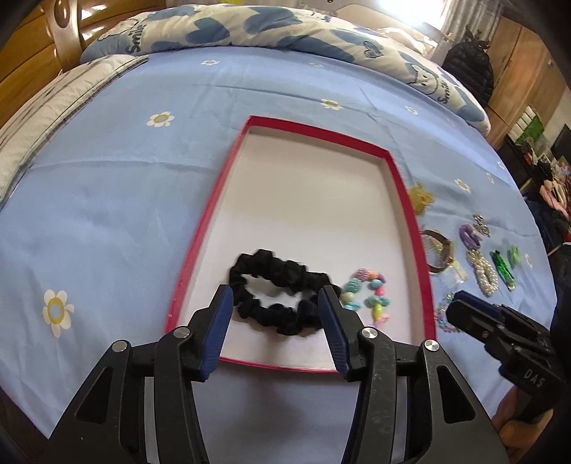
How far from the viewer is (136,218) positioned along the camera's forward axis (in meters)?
0.19

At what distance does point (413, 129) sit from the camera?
0.41m

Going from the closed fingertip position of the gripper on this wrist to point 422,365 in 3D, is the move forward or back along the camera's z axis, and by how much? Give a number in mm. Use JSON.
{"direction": "back", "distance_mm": 75}

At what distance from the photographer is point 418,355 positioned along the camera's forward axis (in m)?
0.06

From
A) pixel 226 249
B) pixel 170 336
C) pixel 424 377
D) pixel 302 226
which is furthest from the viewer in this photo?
pixel 302 226

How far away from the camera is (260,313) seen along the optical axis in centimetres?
14.8

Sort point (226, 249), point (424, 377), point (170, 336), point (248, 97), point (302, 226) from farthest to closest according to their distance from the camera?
point (248, 97) → point (302, 226) → point (226, 249) → point (170, 336) → point (424, 377)

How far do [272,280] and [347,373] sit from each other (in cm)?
10.3

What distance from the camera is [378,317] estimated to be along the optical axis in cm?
17.1

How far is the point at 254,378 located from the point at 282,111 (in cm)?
36.9

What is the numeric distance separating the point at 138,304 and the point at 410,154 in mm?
460

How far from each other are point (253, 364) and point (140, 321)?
9.4 centimetres

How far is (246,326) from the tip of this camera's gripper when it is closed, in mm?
46

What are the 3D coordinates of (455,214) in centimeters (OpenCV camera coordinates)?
(30.8, -3.5, 28.2)

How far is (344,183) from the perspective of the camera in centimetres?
26.0

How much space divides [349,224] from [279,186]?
87mm

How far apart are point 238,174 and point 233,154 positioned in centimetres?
2.4

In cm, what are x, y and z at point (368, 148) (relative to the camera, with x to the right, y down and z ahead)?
(13.7, -12.8, 28.8)

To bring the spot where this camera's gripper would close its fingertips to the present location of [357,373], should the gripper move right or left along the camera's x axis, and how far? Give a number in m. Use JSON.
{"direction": "right", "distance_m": 0.029}

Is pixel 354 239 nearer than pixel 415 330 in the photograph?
No

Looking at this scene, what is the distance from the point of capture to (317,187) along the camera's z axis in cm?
24.8

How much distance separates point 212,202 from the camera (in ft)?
0.61

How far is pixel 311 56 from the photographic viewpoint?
1.864ft

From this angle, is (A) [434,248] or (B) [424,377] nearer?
(B) [424,377]

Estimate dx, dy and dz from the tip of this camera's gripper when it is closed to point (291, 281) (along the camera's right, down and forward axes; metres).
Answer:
(0.012, 0.000, 0.031)

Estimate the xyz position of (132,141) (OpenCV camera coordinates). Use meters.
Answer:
(-0.205, -0.134, 0.248)
